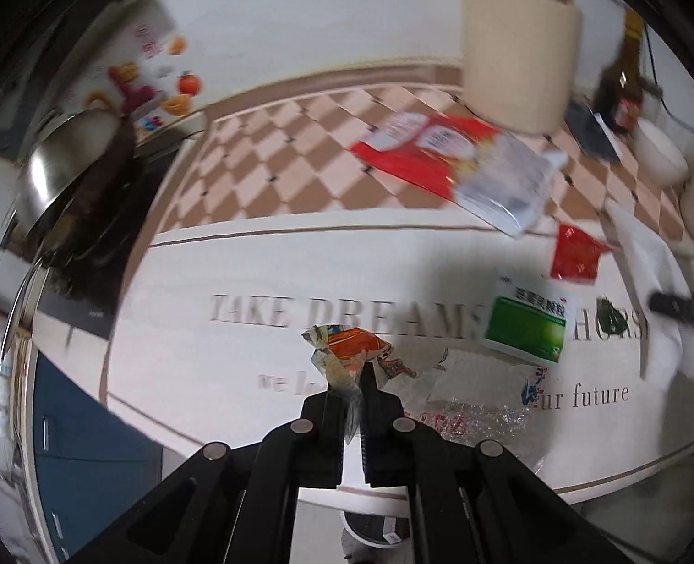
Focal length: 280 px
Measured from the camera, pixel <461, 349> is 0.208 m away.
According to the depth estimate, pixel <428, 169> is 0.300 m from the camera.
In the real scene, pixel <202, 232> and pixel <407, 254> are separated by 0.273 m, point to point.
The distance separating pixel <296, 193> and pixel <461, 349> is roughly 0.257 m.
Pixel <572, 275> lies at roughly 0.208 m from the camera.
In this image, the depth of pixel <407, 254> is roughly 0.259 m.
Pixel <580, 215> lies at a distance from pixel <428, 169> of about 0.190 m.
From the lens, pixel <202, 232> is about 0.347 m away.
